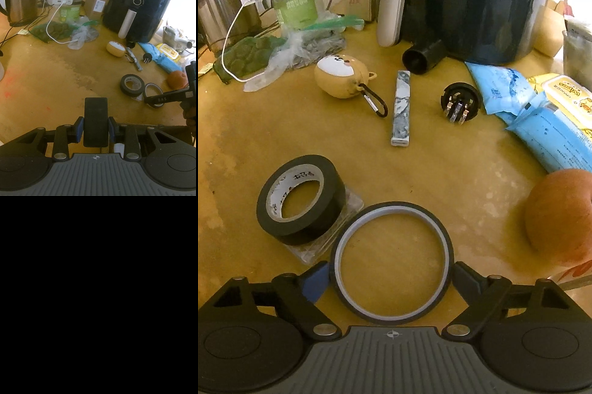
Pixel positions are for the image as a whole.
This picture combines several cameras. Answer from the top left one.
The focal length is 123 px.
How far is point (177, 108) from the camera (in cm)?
36.8
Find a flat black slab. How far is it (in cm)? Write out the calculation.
Pixel: (96, 122)
Endpoints: (96, 97), (96, 147)
Apparent span = 147 − 97 = 50 px
Physical span ≈ 6.2 cm
Distance from the camera = focal length × physical span ÷ apparent span = 123 × 6.2 ÷ 50 = 15.3 cm
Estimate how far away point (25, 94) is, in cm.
27.8
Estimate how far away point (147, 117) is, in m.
0.324
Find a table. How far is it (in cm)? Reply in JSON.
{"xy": [44, 74], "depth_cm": 32.2}
